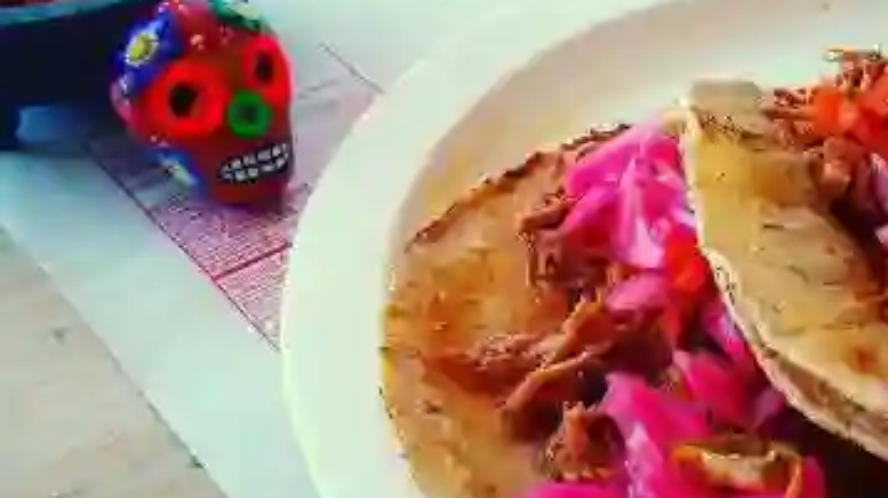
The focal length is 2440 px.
the painted sugar skull depth estimate - 0.493 m.
measured depth of the shredded pork meat near (750, 462) - 0.411 m.
depth of the point at (693, 412) - 0.431 m.
the point at (231, 172)/the pickled red onion near (651, 412) farther from lens - The point at (231, 172).
the shredded meat in taco near (718, 464) range from camera - 0.411 m.
depth of the point at (705, 494) - 0.415 m.
the painted sugar skull near (209, 97) → the shredded pork meat near (750, 462) length - 0.149 m.
